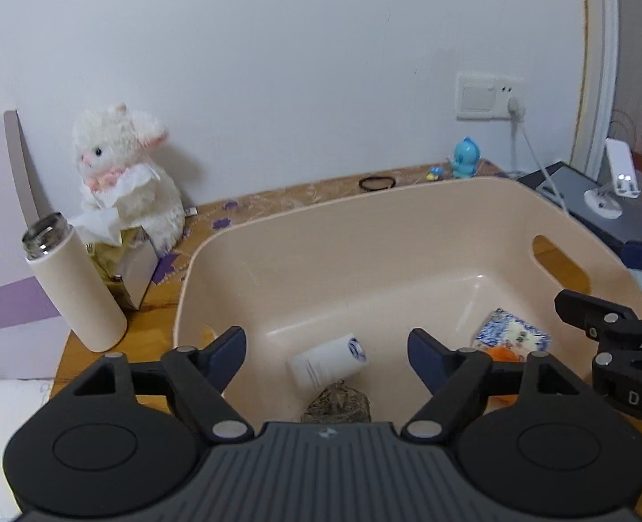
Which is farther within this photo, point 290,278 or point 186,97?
point 186,97

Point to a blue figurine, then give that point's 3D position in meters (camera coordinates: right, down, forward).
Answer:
(463,163), at (0.248, -0.168, 0.523)

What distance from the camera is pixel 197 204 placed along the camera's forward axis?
0.552 meters

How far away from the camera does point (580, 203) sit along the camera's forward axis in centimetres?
50.8

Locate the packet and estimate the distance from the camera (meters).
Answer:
(512, 335), 0.252 meters

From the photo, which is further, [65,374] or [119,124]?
[119,124]

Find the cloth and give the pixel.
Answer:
(503, 355)

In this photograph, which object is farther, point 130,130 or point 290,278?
point 130,130

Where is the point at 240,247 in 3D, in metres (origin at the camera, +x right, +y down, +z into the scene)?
(-0.065, -0.010, 0.261)

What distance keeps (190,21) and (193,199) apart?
0.304 m

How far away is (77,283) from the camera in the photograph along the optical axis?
263mm

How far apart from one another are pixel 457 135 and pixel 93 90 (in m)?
0.654

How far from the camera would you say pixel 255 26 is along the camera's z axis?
39.3 centimetres

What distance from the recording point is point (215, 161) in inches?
20.18

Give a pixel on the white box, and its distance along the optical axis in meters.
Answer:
(328, 362), 0.262 meters

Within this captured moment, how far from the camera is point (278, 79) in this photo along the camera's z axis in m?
0.454

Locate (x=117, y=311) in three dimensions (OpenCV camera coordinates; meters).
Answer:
(-0.230, 0.059, 0.321)

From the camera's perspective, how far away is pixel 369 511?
0.132 feet

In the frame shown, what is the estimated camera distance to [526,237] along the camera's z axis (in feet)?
0.899

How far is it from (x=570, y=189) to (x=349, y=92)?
501 mm

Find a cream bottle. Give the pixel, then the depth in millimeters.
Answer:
(72, 288), 260 millimeters

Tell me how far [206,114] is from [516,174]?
0.641 meters

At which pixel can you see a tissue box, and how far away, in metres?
(128, 266), 0.351 metres
